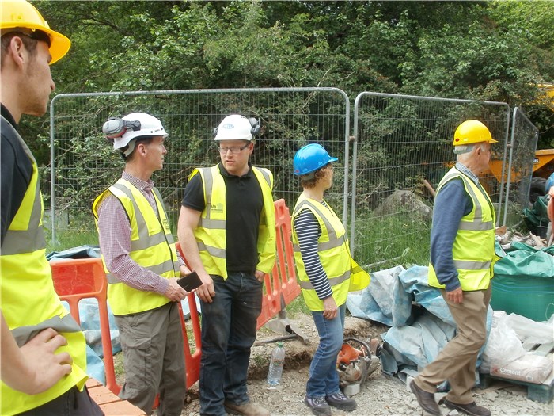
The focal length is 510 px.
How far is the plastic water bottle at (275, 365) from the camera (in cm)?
435.9
